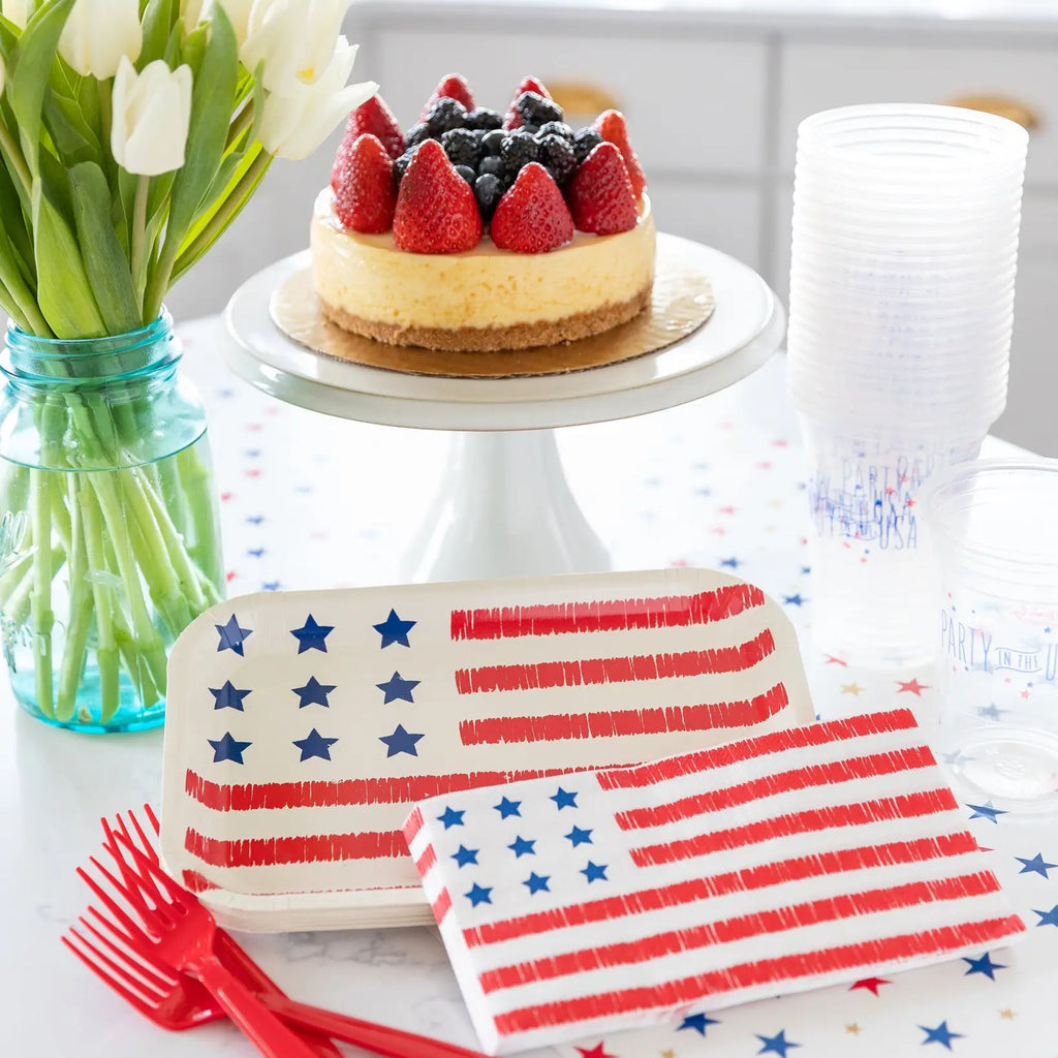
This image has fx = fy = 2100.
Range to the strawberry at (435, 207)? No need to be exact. roughly 929 mm
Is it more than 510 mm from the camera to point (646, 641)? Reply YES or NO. YES
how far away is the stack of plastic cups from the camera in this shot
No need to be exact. roughly 886 mm
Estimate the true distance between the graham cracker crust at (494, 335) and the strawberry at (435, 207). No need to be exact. roughly 64 mm
